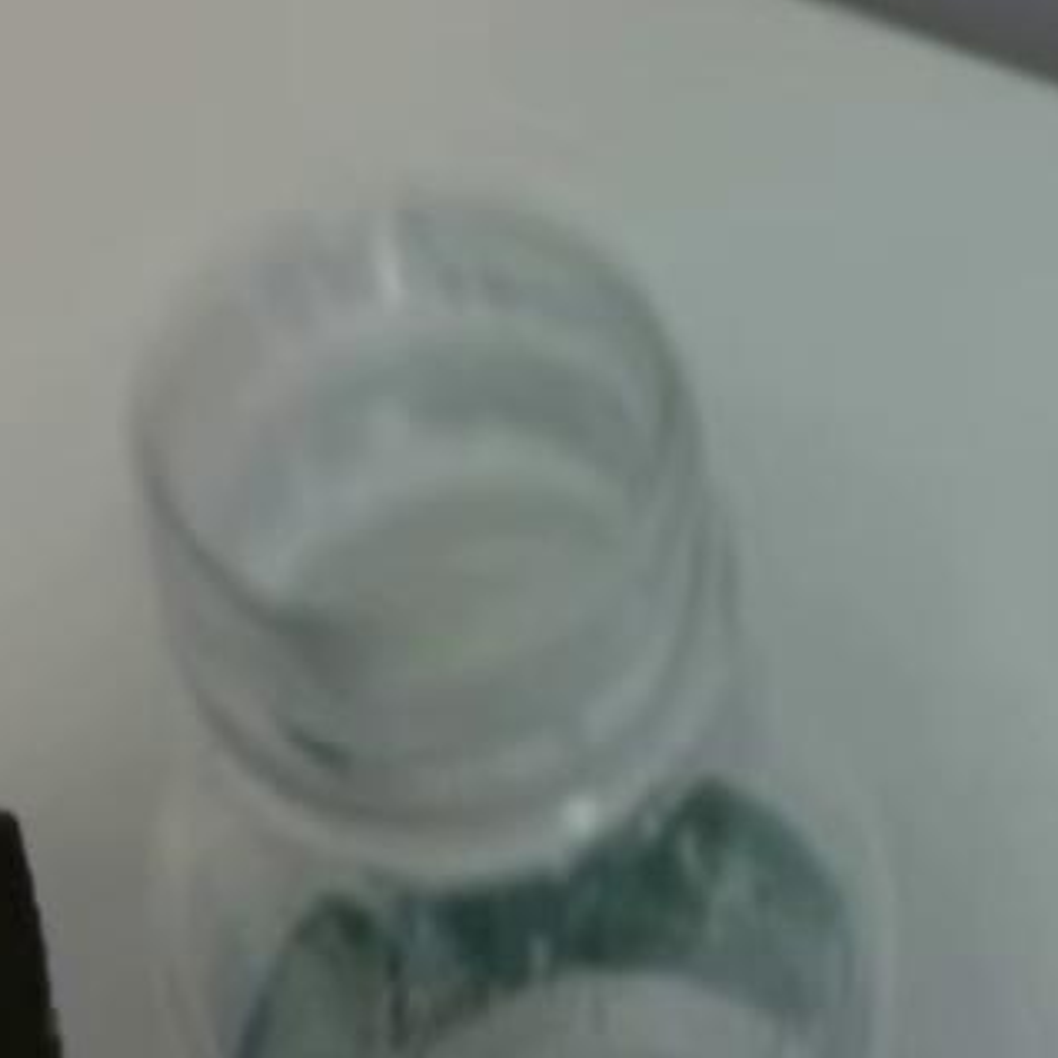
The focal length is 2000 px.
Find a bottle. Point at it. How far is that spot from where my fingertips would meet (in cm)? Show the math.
Where the fingertips would meet: pixel (905, 1002), depth ≈ 12.0 cm
Bottle: pixel (520, 939), depth ≈ 26.4 cm
Forward = object depth - fingertip depth = 26.4 - 12.0 = 14.4 cm
Right of the fingertips ≈ -4.5 cm
Down from the fingertips ≈ 2.9 cm
Total distance = √(forward² + right² + down²) = √(14.4² + (-4.5)² + 2.9²) = 15.4 cm
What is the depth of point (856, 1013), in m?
0.262
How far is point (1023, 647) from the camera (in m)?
0.286
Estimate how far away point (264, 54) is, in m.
0.357
